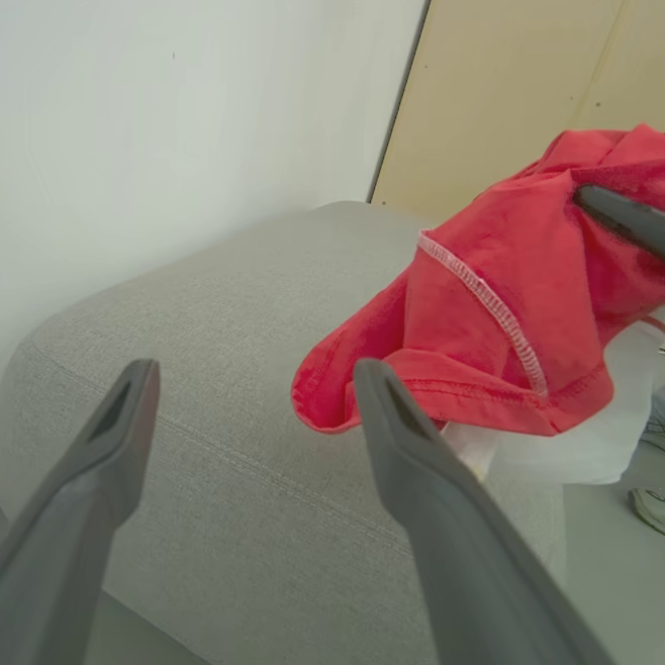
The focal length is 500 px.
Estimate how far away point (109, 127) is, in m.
0.602
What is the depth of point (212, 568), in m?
0.395
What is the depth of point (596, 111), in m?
1.359
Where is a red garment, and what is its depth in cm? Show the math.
Pixel: (520, 289)
Edges: (449, 219), (603, 365)
Apparent size = √((603 - 449)² + (365 - 219)²) = 212 px
Real size ≈ 8.8 cm
Depth = focal length · real size / apparent size = 500 · 8.8 / 212 = 20.8 cm
